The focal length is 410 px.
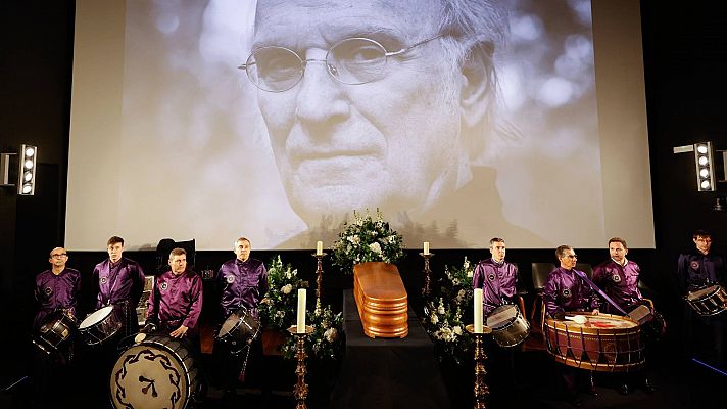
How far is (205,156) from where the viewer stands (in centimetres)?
684

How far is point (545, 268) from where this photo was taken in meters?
6.39

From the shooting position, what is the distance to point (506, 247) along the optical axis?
6.72 metres

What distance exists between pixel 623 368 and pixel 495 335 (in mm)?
1189

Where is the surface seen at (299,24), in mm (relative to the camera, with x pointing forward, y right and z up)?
(6930, -1068, 3015)

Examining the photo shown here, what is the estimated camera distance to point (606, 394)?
14.8 ft

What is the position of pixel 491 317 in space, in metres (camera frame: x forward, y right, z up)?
(4.39, 1.36, -1.20)

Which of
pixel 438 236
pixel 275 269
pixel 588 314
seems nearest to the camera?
pixel 588 314

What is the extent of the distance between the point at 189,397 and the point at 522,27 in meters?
7.02

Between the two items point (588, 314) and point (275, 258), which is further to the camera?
point (275, 258)

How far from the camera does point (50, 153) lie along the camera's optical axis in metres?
6.61

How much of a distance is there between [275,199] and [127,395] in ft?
12.4

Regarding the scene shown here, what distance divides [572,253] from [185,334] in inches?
175

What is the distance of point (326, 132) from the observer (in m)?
6.83

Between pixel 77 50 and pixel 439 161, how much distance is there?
6345 mm

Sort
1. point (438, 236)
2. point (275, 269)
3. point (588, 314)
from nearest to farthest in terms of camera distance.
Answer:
point (588, 314) < point (275, 269) < point (438, 236)

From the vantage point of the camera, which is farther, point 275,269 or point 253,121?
point 253,121

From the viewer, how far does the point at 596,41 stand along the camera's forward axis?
6941 mm

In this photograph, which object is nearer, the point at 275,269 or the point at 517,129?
the point at 275,269

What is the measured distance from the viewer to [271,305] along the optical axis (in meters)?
5.49

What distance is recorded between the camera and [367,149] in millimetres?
6824

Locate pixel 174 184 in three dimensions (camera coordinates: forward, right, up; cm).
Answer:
(682, -312, 33)

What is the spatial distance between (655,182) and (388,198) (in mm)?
4353
